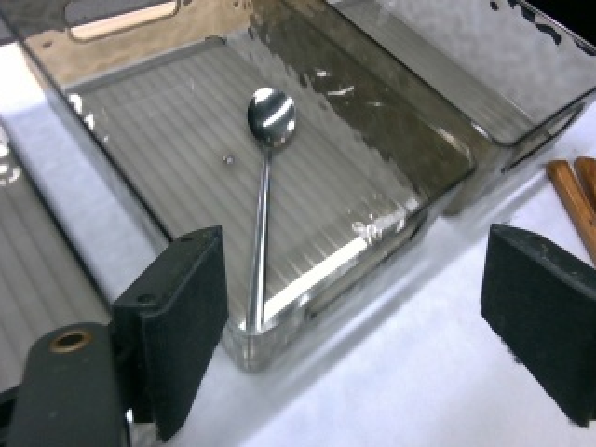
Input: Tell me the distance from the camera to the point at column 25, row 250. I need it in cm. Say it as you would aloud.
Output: twenty-four centimetres
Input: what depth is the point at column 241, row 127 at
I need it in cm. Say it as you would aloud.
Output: thirty-one centimetres
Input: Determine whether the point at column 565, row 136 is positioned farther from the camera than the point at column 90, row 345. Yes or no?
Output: yes
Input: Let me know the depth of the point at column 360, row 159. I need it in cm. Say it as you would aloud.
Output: thirty centimetres
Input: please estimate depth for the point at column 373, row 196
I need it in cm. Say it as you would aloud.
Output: twenty-nine centimetres
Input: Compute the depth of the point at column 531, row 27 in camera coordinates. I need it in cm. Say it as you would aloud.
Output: thirty-one centimetres
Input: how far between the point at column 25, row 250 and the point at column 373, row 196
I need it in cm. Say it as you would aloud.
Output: twenty-two centimetres
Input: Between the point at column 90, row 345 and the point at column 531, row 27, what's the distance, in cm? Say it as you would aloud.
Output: thirty-eight centimetres
